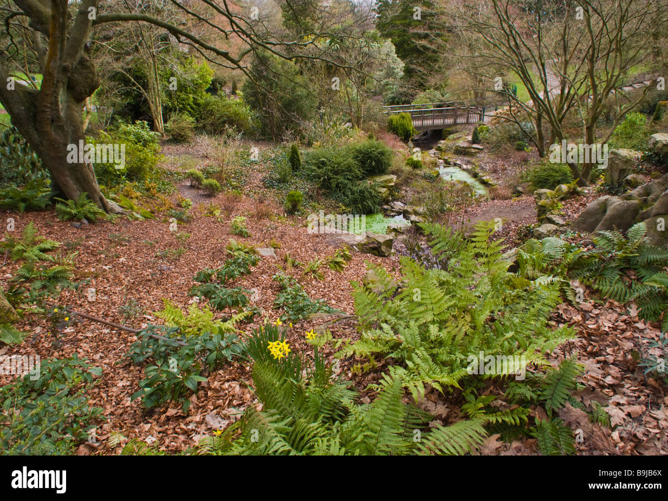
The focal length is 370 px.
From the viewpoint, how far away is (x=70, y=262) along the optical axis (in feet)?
14.6

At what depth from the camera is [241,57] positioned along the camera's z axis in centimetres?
624

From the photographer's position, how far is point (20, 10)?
275 inches

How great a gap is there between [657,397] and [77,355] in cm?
415

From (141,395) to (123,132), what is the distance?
900cm

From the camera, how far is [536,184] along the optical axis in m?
9.99

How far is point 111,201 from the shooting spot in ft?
22.8

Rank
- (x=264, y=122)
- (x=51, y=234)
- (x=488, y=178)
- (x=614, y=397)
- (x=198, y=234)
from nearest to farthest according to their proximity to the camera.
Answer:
(x=614, y=397) < (x=51, y=234) < (x=198, y=234) < (x=488, y=178) < (x=264, y=122)

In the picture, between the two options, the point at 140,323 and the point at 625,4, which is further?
the point at 625,4

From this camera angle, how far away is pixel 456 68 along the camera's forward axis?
38.9 ft

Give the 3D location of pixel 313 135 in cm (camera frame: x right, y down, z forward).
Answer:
(-76, -443, 1433)

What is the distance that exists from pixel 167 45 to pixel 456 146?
13405 mm

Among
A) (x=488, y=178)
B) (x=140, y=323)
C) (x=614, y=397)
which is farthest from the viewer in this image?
(x=488, y=178)

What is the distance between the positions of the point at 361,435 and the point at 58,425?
1.84 meters

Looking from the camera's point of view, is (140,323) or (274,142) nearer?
(140,323)

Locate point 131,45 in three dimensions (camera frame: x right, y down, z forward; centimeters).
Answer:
(-619, -628, 1145)

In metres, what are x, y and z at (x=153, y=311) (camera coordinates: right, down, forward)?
(-1.92, 0.65, 3.98)

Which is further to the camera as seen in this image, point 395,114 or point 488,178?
point 395,114

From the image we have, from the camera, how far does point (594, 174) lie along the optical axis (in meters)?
8.62

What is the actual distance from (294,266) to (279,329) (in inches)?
100

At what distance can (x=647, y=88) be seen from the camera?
9.55 metres

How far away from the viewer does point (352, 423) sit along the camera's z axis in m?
1.88

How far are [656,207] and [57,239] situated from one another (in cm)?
741
